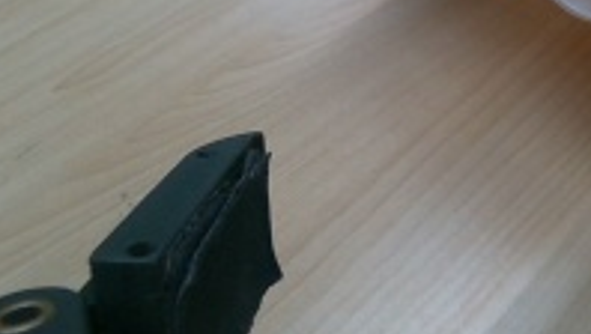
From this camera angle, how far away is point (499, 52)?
0.33 metres

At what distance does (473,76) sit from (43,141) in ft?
0.71

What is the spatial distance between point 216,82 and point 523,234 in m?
0.17

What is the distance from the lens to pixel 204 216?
82 mm

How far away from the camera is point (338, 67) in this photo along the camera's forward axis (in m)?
0.34

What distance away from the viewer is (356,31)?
1.164 feet

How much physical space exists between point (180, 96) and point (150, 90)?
1.6 cm

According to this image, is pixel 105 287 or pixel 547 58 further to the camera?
pixel 547 58

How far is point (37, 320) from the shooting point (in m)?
0.07

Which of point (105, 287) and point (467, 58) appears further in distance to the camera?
point (467, 58)

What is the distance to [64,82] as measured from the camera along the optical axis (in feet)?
1.18

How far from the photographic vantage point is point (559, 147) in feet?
0.97

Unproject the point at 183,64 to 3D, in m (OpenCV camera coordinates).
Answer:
(-0.058, -0.055, 0.357)

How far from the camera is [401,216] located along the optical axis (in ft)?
0.94

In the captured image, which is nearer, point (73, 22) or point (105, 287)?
point (105, 287)

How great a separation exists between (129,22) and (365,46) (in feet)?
0.44

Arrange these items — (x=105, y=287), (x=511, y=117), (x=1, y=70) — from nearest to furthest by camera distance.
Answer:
(x=105, y=287) → (x=511, y=117) → (x=1, y=70)

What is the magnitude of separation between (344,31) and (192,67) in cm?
8.3

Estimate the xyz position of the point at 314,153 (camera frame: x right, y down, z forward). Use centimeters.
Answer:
(1.0, -0.7, 31.4)

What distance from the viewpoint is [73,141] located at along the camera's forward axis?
337 mm

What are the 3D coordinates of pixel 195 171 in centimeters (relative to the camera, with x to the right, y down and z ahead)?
(-1.3, 0.0, 9.1)

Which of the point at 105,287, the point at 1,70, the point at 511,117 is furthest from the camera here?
the point at 1,70

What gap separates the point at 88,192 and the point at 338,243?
0.392 feet
